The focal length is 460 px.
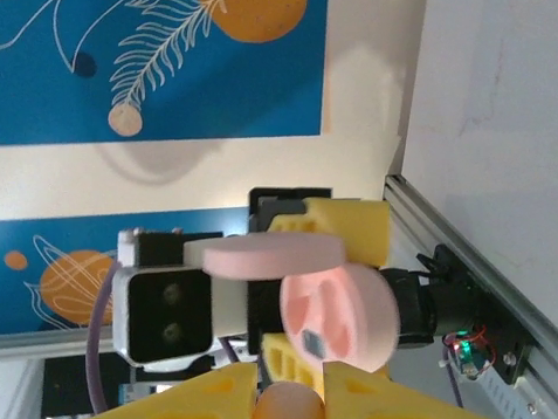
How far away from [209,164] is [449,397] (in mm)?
502

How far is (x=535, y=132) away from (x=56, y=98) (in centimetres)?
62.4

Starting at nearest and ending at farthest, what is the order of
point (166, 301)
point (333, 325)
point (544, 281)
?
point (333, 325) < point (166, 301) < point (544, 281)

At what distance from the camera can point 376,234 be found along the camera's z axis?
16.8 cm

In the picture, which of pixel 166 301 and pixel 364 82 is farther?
pixel 364 82

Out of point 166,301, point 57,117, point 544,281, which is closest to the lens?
point 166,301

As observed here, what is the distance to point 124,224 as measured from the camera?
776 mm

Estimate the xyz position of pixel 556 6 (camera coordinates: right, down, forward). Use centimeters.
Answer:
(24.8, -18.1, 40.8)

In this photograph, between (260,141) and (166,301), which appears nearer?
(166,301)

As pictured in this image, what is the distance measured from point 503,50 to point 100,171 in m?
0.587

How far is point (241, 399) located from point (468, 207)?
0.547m

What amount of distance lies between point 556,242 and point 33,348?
0.835m

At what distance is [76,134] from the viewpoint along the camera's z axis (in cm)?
70.1

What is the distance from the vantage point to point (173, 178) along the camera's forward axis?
29.74 inches

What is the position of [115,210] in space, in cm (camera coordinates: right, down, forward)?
(-27.1, 0.1, 76.3)

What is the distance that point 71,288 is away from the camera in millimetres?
814

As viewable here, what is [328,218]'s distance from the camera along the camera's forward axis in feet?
0.553

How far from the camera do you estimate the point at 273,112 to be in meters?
0.732

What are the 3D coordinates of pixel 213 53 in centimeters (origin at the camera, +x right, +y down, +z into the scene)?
(-9.6, -22.9, 67.9)

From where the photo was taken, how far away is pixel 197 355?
0.215m

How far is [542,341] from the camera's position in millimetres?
446

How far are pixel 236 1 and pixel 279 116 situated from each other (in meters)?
0.178
